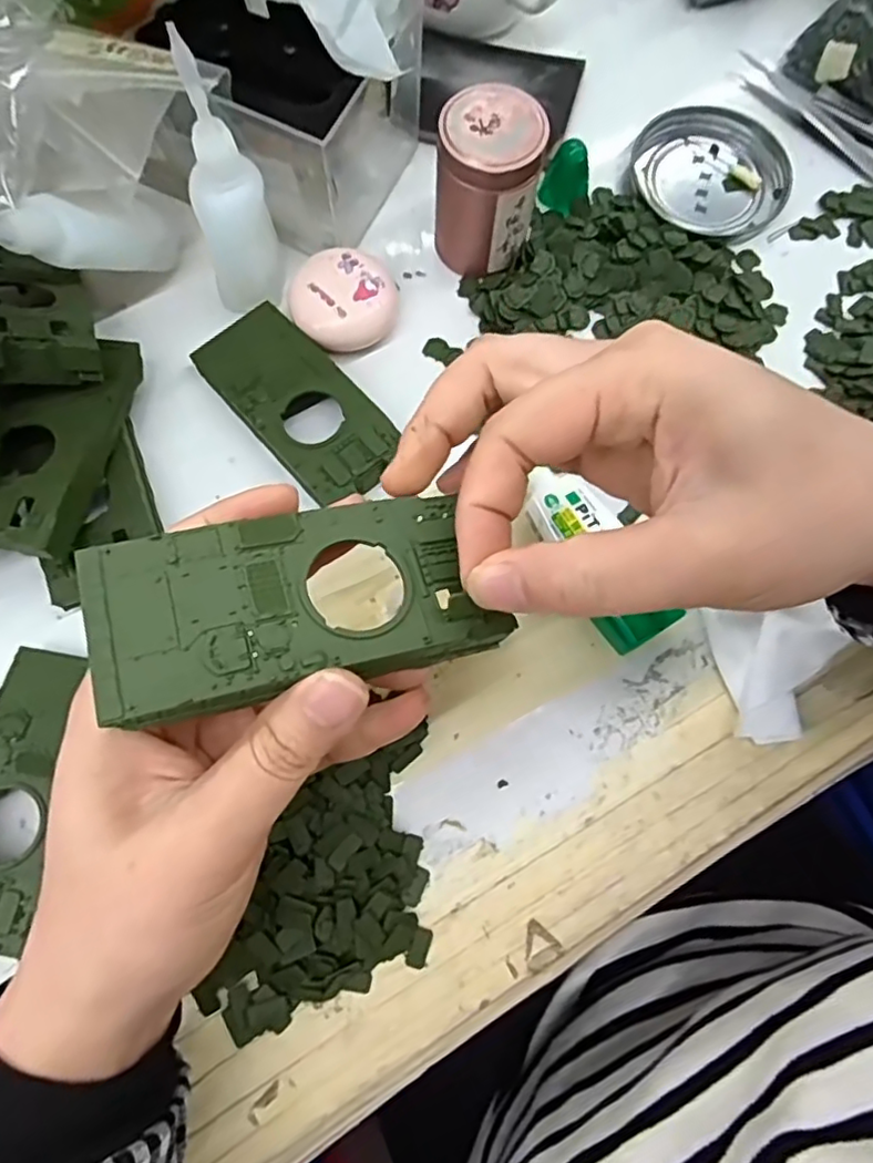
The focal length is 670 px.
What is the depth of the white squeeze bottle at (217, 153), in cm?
27.3
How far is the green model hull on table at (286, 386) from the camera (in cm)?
29.8
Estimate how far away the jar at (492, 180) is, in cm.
30.2
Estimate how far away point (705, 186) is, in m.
0.340
